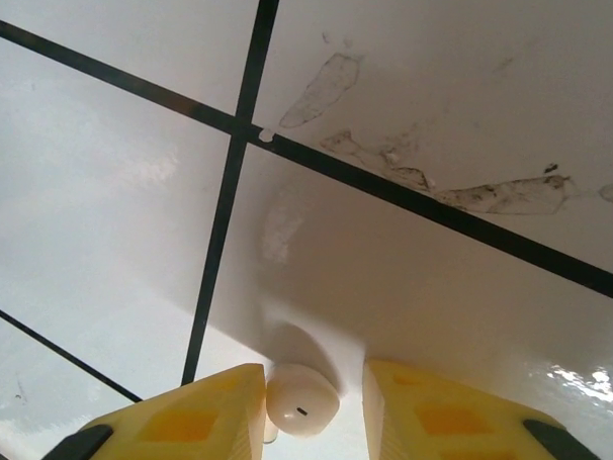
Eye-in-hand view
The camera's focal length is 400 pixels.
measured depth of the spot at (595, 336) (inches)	2.8
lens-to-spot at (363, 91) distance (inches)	2.8
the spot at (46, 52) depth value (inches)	3.7
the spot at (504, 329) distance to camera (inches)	3.0
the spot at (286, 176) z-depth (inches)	3.2
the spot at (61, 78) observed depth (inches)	3.8
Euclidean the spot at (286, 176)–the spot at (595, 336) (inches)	2.5
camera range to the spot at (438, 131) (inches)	2.7
